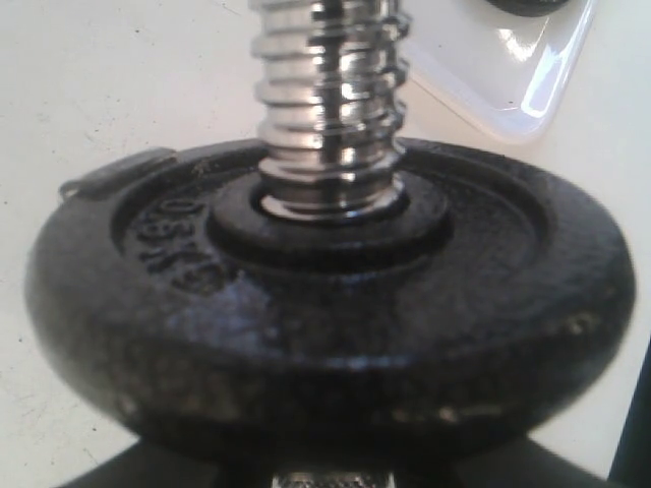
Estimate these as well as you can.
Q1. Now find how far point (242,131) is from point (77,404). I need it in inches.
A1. A string stretched from point (77,404) to point (242,131) would measure 5 inches.

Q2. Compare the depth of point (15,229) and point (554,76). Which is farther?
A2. Between point (15,229) and point (554,76), the one lying at greater depth is point (554,76).

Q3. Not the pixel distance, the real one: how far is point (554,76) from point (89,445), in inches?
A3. Measured point to point, point (554,76) and point (89,445) are 11 inches apart.

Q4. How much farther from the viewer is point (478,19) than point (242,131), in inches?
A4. The range offset of point (478,19) beyond point (242,131) is 2 inches.

